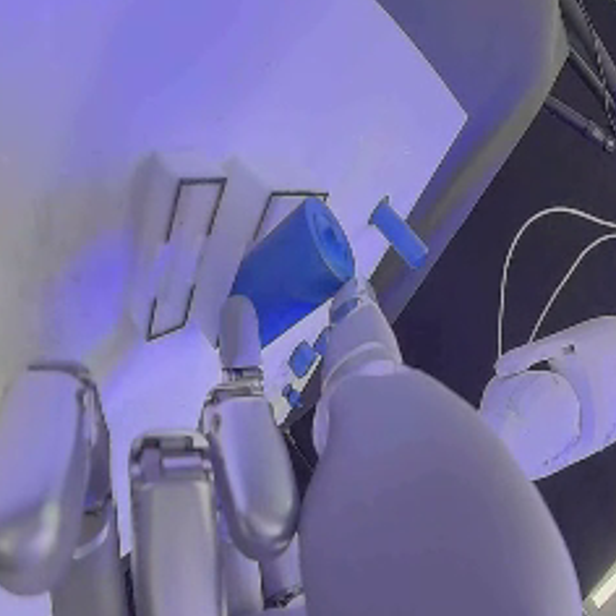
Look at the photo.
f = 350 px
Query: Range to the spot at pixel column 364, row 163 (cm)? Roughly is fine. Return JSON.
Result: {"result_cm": 20}
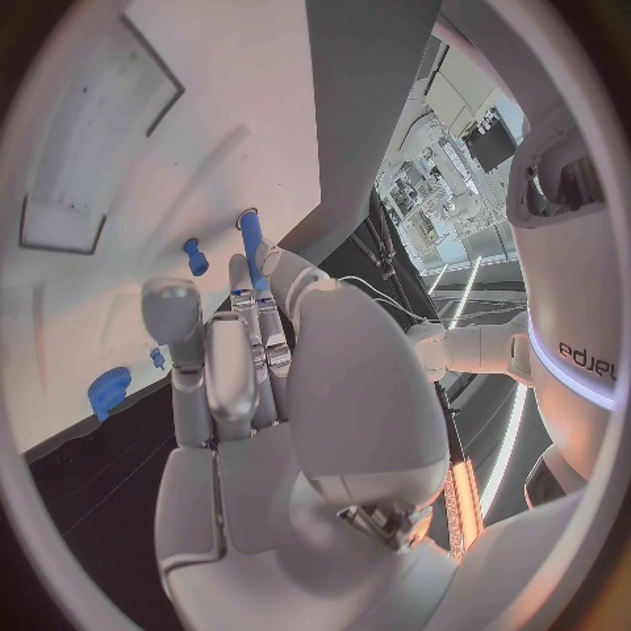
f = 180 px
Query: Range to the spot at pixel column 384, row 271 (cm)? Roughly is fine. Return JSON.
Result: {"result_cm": 63}
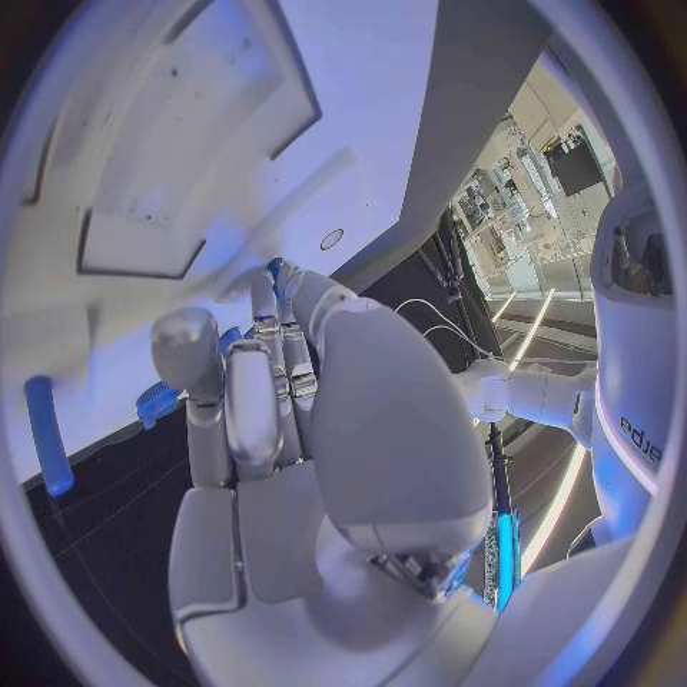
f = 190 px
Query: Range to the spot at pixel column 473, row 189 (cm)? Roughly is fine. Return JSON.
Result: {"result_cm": 234}
